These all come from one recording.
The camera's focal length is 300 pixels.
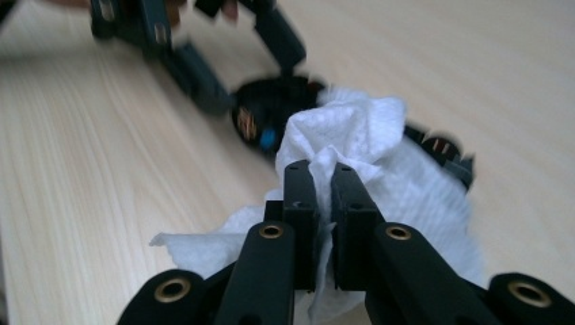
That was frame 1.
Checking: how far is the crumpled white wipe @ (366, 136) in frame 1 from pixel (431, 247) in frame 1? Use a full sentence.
The real-world distance between the crumpled white wipe @ (366, 136) in frame 1 and pixel (431, 247) in frame 1 is approximately 5.3 cm.
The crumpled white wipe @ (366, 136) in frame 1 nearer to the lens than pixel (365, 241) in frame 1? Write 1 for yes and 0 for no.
0
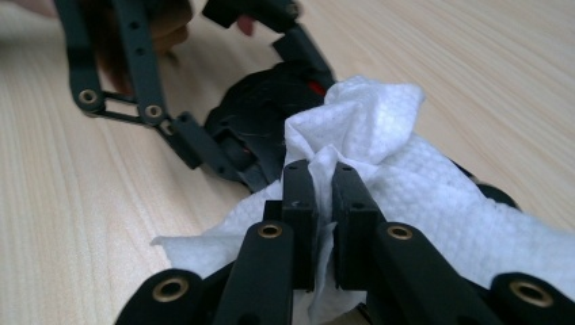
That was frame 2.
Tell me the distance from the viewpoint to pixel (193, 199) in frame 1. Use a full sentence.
Pixel (193, 199) in frame 1 is at a depth of 16.9 cm.
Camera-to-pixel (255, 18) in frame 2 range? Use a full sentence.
The depth of pixel (255, 18) in frame 2 is 14.6 cm.
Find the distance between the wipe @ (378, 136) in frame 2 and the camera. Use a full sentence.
The distance from the camera to the wipe @ (378, 136) in frame 2 is 10.0 cm.
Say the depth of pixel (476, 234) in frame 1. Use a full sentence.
Along the camera's viewing axis, pixel (476, 234) in frame 1 is 15.7 cm out.
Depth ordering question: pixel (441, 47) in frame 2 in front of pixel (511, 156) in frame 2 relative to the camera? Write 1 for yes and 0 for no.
0
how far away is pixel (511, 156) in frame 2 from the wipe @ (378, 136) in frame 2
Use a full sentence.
A string stretched from the wipe @ (378, 136) in frame 2 to pixel (511, 156) in frame 2 would measure 11.7 cm.
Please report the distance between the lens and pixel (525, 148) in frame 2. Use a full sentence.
Relative to the camera, pixel (525, 148) in frame 2 sits at a depth of 16.9 cm.
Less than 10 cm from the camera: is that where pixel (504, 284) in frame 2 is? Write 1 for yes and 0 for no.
1
